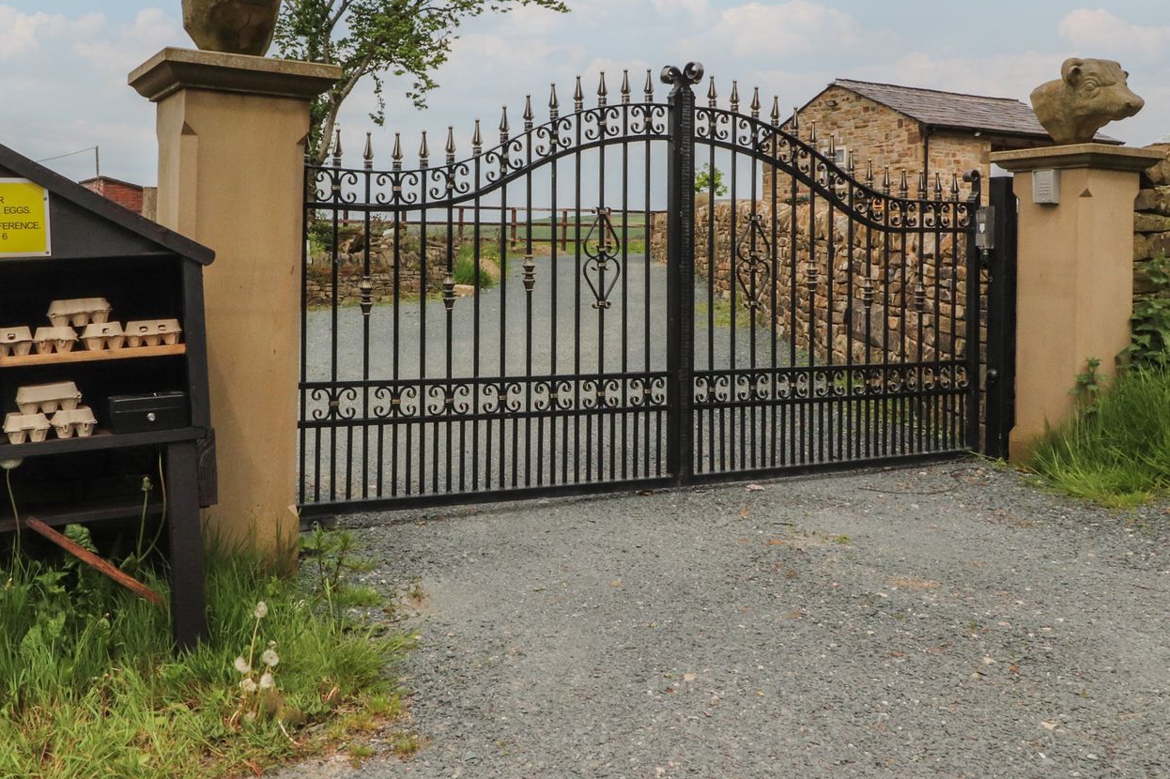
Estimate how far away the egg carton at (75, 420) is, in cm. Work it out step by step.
Opposite edges: (50, 422), (96, 422)
Physical size ~ 15.0 cm
Size in the image = 96 - 50 = 46 px
Focal length ~ 990 px
Distance = focal length * physical size / size in the image = 990 * 15.0 / 46 = 322.8 cm
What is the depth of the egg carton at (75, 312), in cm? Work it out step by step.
Opposite edges: (47, 314), (111, 310)
Physical size ~ 21.7 cm
Size in the image = sqrt((111 - 47)**2 + (314 - 310)**2) = 64 px
Distance = focal length * physical size / size in the image = 990 * 21.7 / 64 = 335.7 cm
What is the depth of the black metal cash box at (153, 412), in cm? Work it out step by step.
Opposite edges: (108, 416), (189, 409)
Physical size ~ 26.5 cm
Size in the image = sqrt((189 - 108)**2 + (416 - 409)**2) = 81 px
Distance = focal length * physical size / size in the image = 990 * 26.5 / 81 = 323.9 cm
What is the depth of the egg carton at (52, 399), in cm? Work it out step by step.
Opposite edges: (16, 402), (81, 395)
Physical size ~ 21.6 cm
Size in the image = sqrt((81 - 16)**2 + (402 - 395)**2) = 65 px
Distance = focal length * physical size / size in the image = 990 * 21.6 / 65 = 329.0 cm
